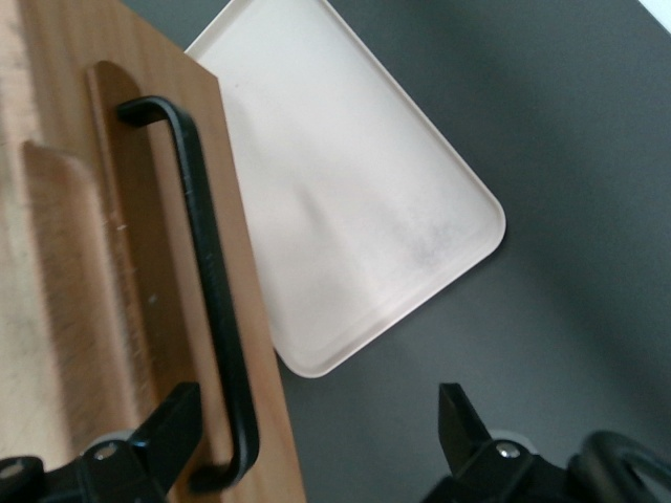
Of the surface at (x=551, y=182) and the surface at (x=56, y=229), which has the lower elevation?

surface at (x=551, y=182)

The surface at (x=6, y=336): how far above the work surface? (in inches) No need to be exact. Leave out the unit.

11

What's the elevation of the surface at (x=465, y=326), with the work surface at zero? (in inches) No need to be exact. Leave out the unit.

0

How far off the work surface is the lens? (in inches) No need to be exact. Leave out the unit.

16

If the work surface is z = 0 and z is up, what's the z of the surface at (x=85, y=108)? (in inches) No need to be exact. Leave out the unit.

11

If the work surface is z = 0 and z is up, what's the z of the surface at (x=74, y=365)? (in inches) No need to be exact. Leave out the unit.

11

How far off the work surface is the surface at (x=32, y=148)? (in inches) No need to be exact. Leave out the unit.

11

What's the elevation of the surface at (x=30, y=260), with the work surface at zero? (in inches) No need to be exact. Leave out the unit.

12

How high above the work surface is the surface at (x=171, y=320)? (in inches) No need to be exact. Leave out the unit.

10

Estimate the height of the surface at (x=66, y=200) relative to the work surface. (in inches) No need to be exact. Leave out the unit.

11

